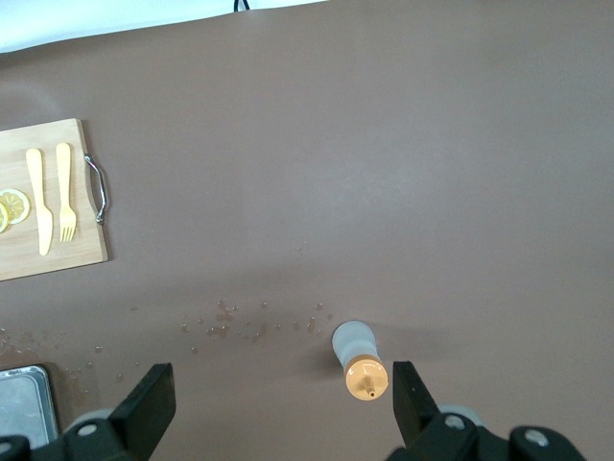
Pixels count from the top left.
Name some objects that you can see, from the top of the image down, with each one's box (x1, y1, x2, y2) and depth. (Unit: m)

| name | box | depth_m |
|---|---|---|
| wooden cutting board | [0, 119, 107, 280] | 0.602 |
| wooden fork | [57, 143, 76, 242] | 0.599 |
| wooden knife | [26, 149, 53, 255] | 0.597 |
| lemon slice | [0, 189, 31, 225] | 0.596 |
| lemon slice | [0, 203, 9, 233] | 0.595 |
| gray metal tray | [0, 366, 58, 449] | 0.586 |

